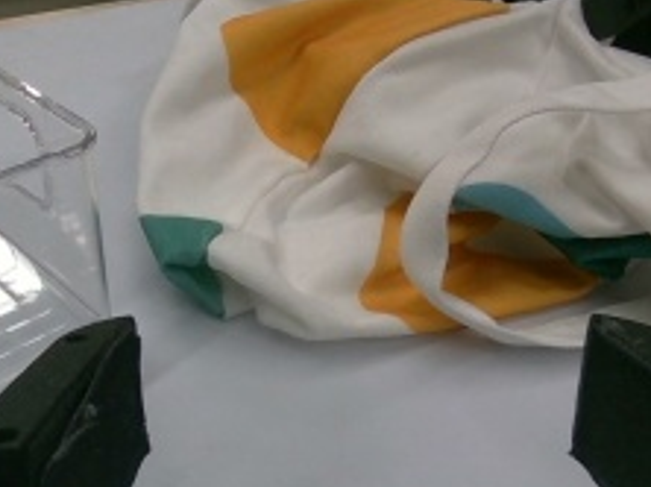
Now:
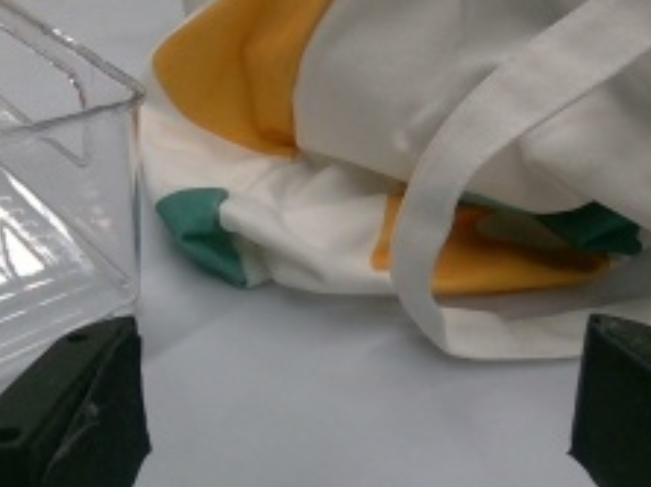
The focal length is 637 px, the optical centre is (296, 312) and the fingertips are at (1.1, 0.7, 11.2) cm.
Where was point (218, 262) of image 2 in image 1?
[198, 292]
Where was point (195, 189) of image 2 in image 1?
[179, 216]
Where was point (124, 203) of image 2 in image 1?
[91, 244]
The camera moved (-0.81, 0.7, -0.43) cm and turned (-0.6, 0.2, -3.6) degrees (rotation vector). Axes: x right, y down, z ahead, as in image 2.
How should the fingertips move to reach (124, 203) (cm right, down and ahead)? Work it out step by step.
Match in image 1: (91, 244)
Lens distortion: small
With the camera's turn undone = (91, 244) rotated by (0.6, -0.2, 3.6) degrees = (93, 224)
Disparity in x = 93 − 124 = -31 px
Pixels from centre = 93 − 296 = -203 px
Depth = (focal length × move right − pixels from centre × move ahead) / disparity = (637 × (-0.81) − (-203) × (-0.43)) / (-31) = (-515.97 − 87.29) / (-31) = -603.26 / (-31) = 19.5 cm
Right of the camera = (x − centre x) × depth / focal length = (124 − 296) × 19.5 / 637 = -5.3 cm
Down from the camera = (y − centre y) × depth / focal length = (203 − 312) × 19.5 / 637 = -3.3 cm
From the fingertips = (right, down, depth) − fingertips = (-5.3, -3.3, 19.5) − (1.1, 0.7, 11.2) = (-6.4, -4.0, 8.3) cm
If I closed now, would that point be between the fingertips? no
